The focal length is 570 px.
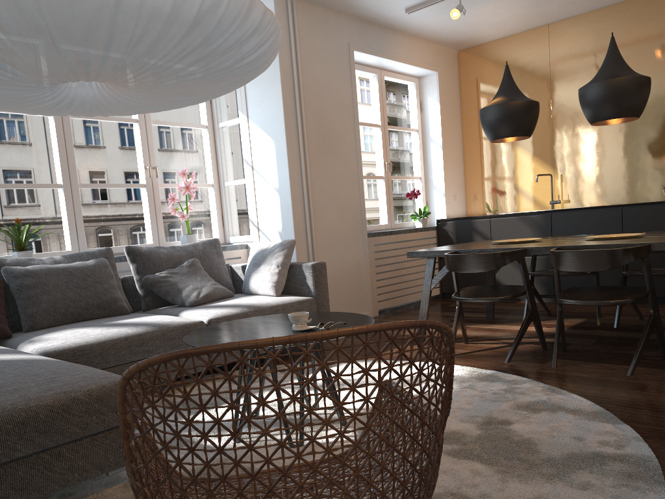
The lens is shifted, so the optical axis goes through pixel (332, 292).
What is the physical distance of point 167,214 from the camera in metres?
51.6

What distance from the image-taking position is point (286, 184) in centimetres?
478

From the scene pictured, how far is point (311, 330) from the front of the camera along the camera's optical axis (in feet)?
7.96

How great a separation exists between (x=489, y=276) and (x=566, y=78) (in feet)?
8.29

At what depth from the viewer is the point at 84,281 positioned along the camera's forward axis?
11.9 ft

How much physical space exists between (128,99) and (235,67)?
1.58 feet

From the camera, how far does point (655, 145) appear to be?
5412 mm

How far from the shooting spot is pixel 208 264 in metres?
4.46

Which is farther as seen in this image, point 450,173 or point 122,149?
point 122,149

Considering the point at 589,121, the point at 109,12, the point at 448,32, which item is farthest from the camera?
the point at 448,32

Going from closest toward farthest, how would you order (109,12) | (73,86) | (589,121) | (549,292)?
(109,12), (73,86), (589,121), (549,292)

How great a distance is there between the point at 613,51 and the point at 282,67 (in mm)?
2435

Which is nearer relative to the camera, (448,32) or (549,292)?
(549,292)

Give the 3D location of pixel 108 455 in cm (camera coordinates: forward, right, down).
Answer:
(203, -79, 57)

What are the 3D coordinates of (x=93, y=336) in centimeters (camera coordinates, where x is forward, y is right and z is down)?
(307, -127, 23)

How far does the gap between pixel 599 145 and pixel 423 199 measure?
1878mm

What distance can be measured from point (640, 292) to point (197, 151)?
52.5m

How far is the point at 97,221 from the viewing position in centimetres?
4998

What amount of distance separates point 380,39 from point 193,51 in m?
4.21

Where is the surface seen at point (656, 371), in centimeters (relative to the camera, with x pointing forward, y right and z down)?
(305, 172, 42)

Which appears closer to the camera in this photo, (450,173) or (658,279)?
(658,279)

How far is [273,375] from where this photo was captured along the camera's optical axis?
2.39m

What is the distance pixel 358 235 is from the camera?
5398mm
